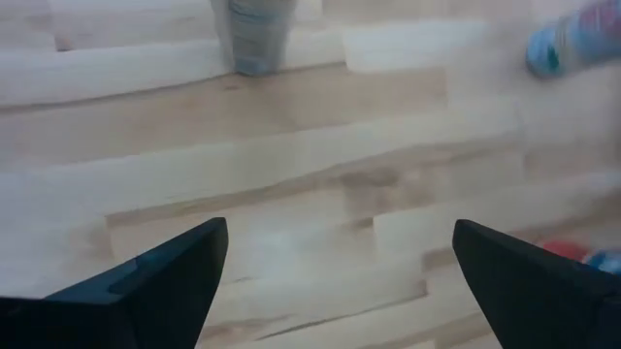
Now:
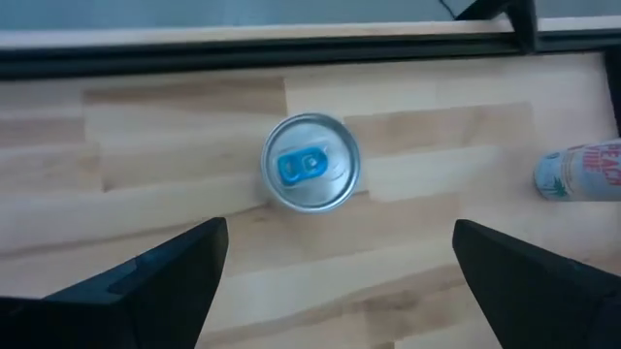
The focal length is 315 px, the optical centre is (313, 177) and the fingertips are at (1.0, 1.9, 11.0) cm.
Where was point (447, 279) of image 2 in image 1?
[431, 158]
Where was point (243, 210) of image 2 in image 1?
[210, 78]
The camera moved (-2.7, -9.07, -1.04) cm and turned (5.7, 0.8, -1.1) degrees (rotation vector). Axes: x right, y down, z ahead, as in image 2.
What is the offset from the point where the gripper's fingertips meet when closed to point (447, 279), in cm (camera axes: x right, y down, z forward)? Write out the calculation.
Same point in image 1: (431, 158)
Lens distortion: small
Without the rotation = (431, 158) rotated by (-5.7, -0.8, 1.1) degrees = (426, 192)
Shift in y = 192 - 279 = -87 px
Pixels from centre = 192 - 177 = 15 px
Depth = (focal length * move down - pixels from centre * move ahead) / shift = (315 * (-9.07) - 15 * (-1.04)) / (-87) = (-2857.05 - (-15.6)) / (-87) = -2841.45 / (-87) = 32.7 cm
Right of the camera ~ 14.0 cm
Down from the camera ~ 10.7 cm
Offset = (right, down, depth) - fingertips = (14.0, 10.7, 32.7) - (1.0, 1.9, 11.0) = (13.0, 8.8, 21.7) cm
Between the fingers? no
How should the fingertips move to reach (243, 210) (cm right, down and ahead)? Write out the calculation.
Same point in image 1: (210, 78)
Lens distortion: small
Without the rotation = (210, 78) rotated by (-5.7, -0.8, 1.1) degrees = (209, 109)
Shift in y = 109 - 210 = -101 px
Pixels from centre = 109 - 177 = -68 px
Depth = (focal length * move down - pixels from centre * move ahead) / shift = (315 * (-9.07) - (-68) * (-1.04)) / (-101) = (-2857.05 - 70.72) / (-101) = -2927.77 / (-101) = 29.0 cm
Right of the camera = (x - centre x) * depth / focal length = (243 - 313) * 29.0 / 315 = -6.4 cm
Down from the camera = (y - centre y) * depth / focal length = (210 - 177) * 29.0 / 315 = 3.0 cm
Offset = (right, down, depth) - fingertips = (-6.4, 3.0, 29.0) - (1.0, 1.9, 11.0) = (-7.4, 1.1, 18.0) cm
Between the fingers? no
